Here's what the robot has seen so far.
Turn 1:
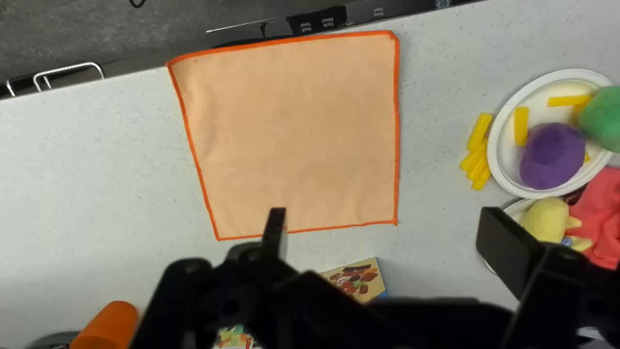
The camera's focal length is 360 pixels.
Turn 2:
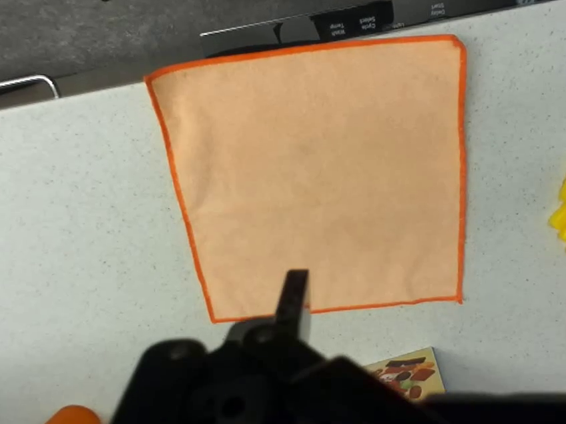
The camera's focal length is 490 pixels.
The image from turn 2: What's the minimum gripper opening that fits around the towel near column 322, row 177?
Approx. 28.2 centimeters.

